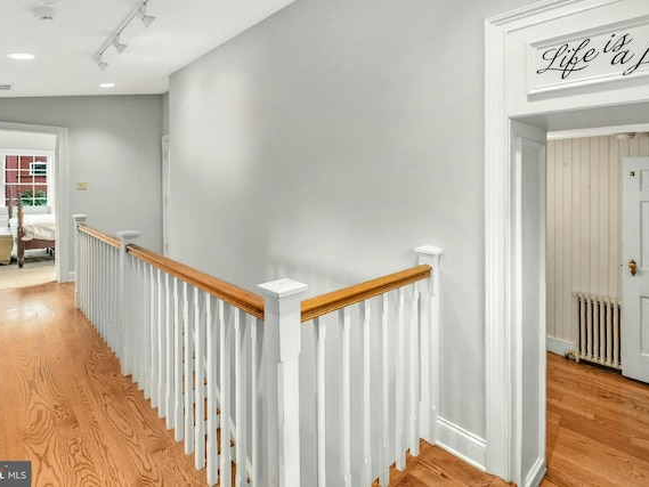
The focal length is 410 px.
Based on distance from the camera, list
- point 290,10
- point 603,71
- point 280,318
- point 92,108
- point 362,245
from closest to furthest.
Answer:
point 280,318 < point 603,71 < point 362,245 < point 290,10 < point 92,108

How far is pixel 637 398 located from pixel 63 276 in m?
6.41

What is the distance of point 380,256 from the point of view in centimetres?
246

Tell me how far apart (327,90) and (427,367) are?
1.84m

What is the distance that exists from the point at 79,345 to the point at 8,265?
199 inches

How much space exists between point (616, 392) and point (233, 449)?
2.86 m

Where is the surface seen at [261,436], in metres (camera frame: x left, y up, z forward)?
(0.34, -1.05, 2.25)

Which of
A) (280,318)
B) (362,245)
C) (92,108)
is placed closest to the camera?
(280,318)

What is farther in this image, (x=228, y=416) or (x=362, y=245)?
(x=362, y=245)

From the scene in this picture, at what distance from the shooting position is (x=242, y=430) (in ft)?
5.10

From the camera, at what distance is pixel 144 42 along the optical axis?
3611 mm

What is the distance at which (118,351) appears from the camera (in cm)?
292

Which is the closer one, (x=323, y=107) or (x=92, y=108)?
(x=323, y=107)

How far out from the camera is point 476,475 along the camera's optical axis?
197 cm

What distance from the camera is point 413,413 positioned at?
2.02 meters

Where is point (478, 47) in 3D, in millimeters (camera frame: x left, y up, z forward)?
(-719, 916, 1945)

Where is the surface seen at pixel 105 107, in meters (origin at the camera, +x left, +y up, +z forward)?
(3.04, 1.89, 5.70)

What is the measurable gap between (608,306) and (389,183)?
106 inches

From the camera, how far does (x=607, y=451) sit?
2351 mm

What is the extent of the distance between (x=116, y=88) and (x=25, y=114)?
115 centimetres

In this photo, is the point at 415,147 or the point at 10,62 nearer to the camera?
the point at 415,147

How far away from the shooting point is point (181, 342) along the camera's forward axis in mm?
2013

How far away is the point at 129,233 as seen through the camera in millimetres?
2541
